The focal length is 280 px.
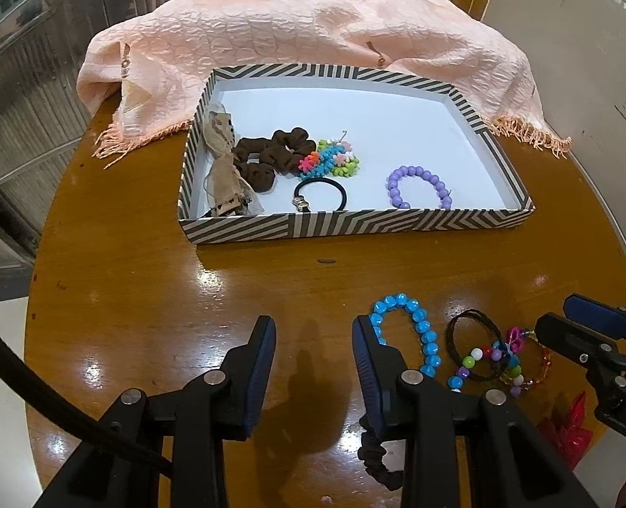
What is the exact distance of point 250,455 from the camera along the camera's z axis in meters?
0.147

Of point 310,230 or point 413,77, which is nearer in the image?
point 310,230

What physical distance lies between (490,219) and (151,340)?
30.4 cm

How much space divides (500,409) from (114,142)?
401 mm

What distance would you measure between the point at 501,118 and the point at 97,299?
581 millimetres

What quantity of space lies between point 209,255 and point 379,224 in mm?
134

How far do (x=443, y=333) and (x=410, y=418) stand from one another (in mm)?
150

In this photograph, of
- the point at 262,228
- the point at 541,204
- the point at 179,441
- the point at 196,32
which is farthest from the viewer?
the point at 541,204

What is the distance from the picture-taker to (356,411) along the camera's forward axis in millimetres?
167

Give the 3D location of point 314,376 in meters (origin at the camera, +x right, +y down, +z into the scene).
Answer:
(0.001, 0.082, 0.176)

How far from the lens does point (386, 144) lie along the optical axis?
11.10 inches

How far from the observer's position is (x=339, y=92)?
321mm

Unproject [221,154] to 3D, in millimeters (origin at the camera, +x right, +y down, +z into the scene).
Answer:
(-77, -82, 217)

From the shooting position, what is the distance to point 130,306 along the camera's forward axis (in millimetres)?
185

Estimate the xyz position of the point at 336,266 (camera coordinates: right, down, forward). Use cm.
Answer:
(1.8, 0.9, 21.6)

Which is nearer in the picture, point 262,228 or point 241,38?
point 262,228

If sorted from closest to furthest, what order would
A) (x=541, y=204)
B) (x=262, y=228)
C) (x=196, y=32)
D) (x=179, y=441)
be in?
1. (x=179, y=441)
2. (x=262, y=228)
3. (x=196, y=32)
4. (x=541, y=204)

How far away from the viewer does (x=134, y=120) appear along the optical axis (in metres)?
0.248

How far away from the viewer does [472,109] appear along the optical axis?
0.293 metres

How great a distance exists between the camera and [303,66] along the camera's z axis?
0.290 m

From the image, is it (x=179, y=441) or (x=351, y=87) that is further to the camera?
(x=351, y=87)

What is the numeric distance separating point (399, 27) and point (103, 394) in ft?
1.729

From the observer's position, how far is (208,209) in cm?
22.5
